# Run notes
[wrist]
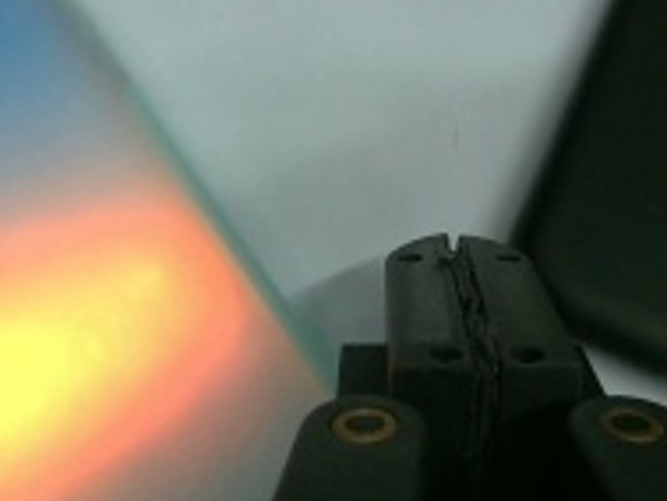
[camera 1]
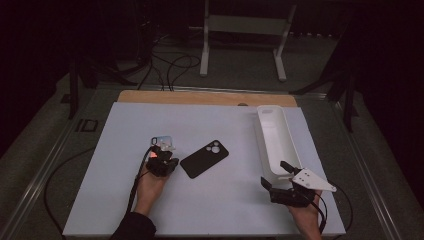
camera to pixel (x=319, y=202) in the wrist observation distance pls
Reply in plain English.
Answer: It's roughly 12 centimeters from the lens.
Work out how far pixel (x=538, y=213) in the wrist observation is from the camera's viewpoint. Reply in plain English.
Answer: Roughly 11 centimeters from the viewpoint.
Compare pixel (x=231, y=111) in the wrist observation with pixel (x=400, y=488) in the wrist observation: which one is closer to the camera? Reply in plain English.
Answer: That would be pixel (x=400, y=488) in the wrist observation.
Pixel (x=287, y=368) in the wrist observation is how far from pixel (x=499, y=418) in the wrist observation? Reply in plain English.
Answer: Roughly 3 centimeters.
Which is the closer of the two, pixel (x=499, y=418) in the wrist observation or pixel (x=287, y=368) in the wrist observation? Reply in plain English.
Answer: Pixel (x=499, y=418) in the wrist observation is closest.
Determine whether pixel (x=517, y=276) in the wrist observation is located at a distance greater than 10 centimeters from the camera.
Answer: No.
